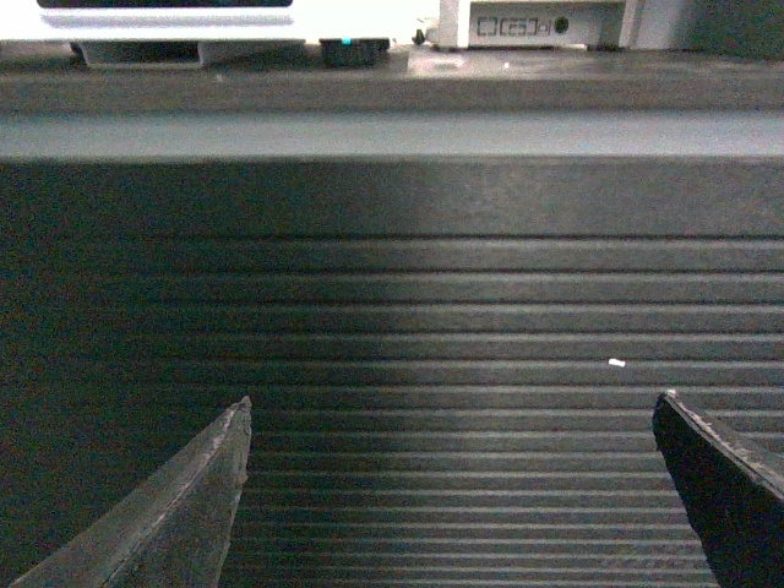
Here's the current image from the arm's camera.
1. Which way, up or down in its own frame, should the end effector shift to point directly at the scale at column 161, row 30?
It's up in the gripper's frame.
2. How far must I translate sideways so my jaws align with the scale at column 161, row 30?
That's 14.7 cm to the left.
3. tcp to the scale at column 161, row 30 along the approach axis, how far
Estimated 23.3 cm.
